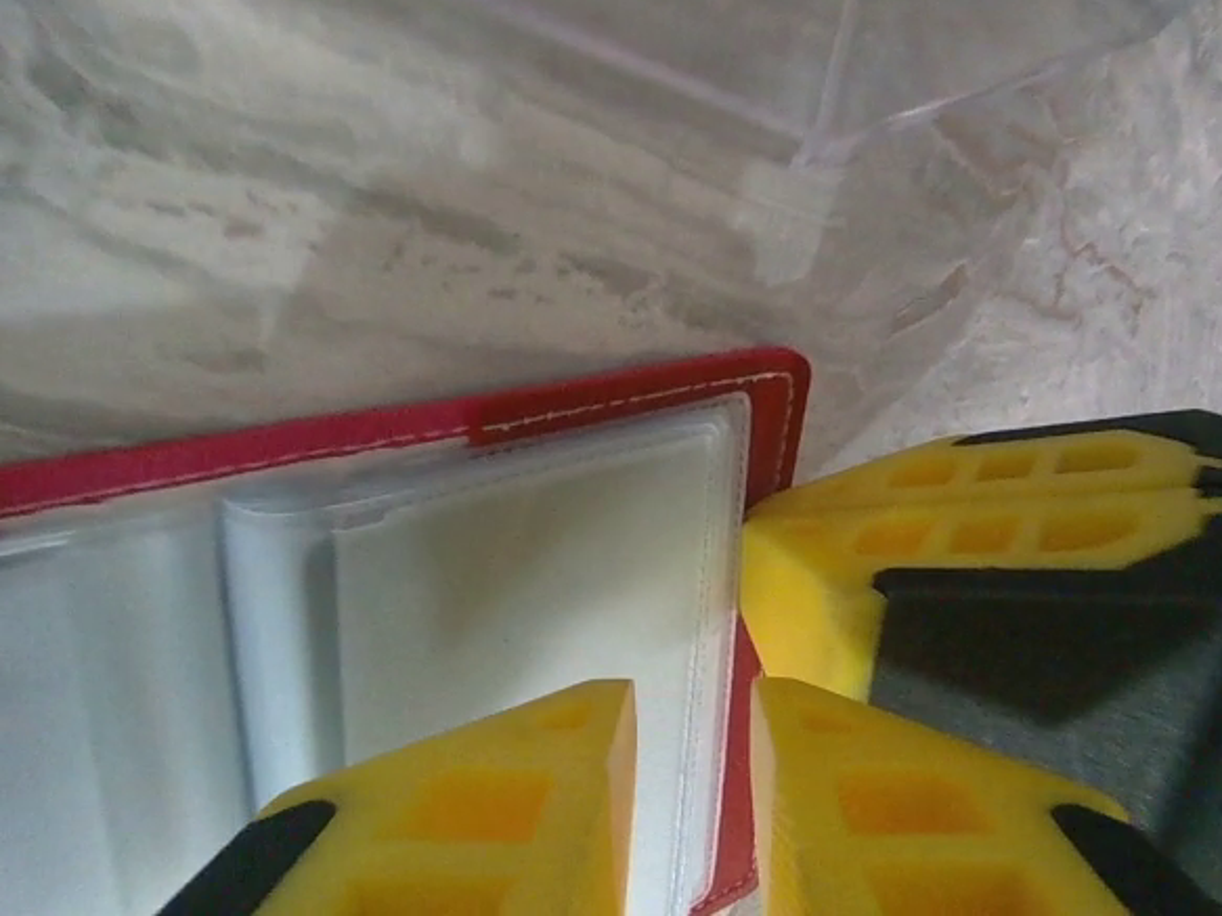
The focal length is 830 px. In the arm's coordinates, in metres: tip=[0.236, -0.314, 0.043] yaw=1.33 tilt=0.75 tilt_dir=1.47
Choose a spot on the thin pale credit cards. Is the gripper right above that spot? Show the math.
Thin pale credit cards: at (525, 602)
Where the gripper would land: (582, 641)
Gap right in the picture ≈ -0.007 m
Gap up in the picture ≈ 0.009 m
Picture right, in the arm's axes = (cos(yaw), sin(yaw)) = (cos(1.33), sin(1.33)) = (0.238, 0.971)
Picture up, in the arm's axes = (-sin(yaw), cos(yaw)) = (-0.971, 0.238)
Move = gap right × picture right + gap up × picture up = -0.007 × (0.238, 0.971) + 0.009 × (-0.971, 0.238) = (-0.010, -0.005) m
New position = tip + move = (0.236, -0.314) + (-0.010, -0.005) = (0.226, -0.319) m
Length of the move = √((-0.010)² + (-0.005)²) = 0.011 m
Lined up (within 0.02 m)? 0.011 < 0.02, so yes
